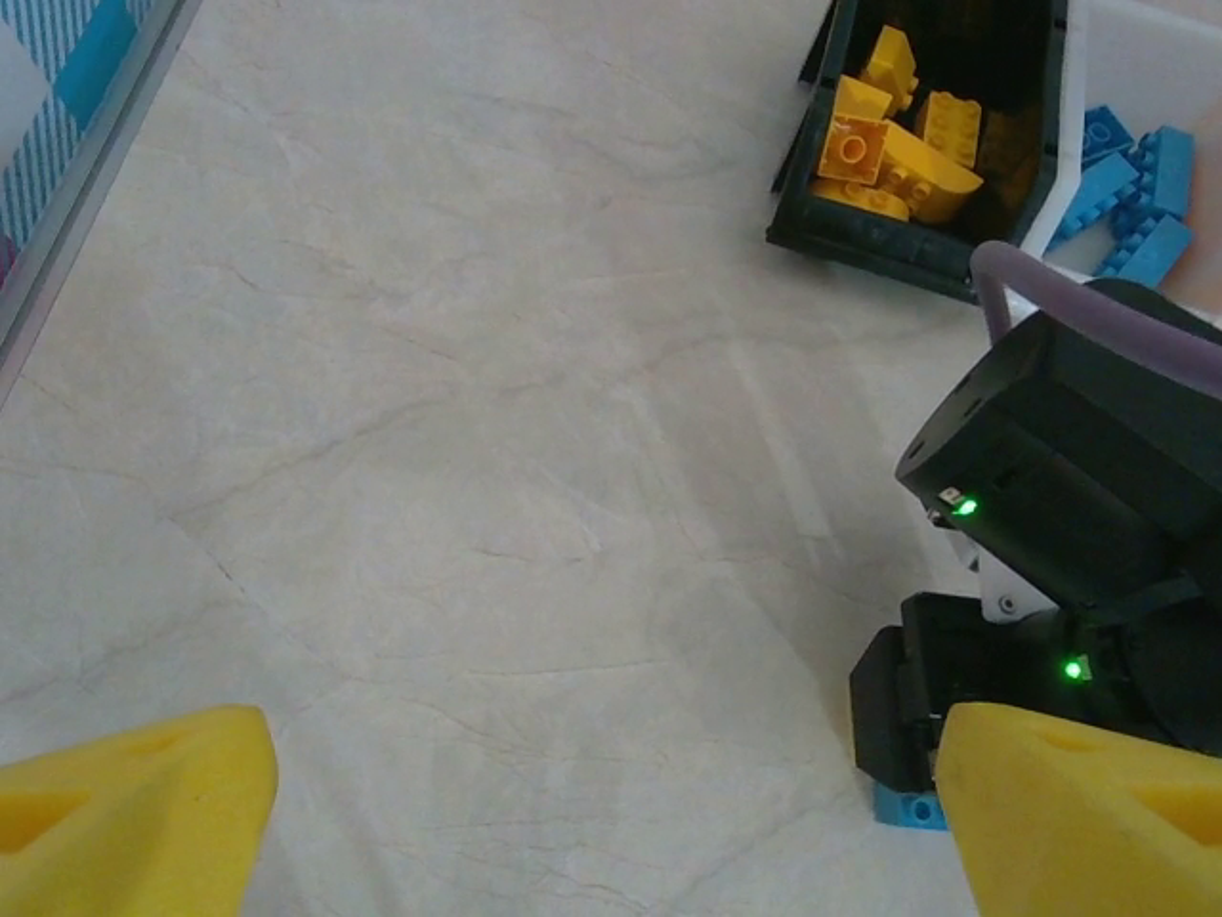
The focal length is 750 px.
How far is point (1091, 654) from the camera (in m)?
0.207
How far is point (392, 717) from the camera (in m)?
0.317
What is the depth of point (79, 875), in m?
0.061
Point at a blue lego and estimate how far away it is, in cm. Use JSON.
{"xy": [905, 810], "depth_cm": 30.3}
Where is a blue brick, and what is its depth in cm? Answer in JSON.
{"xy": [1142, 258], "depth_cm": 40.0}
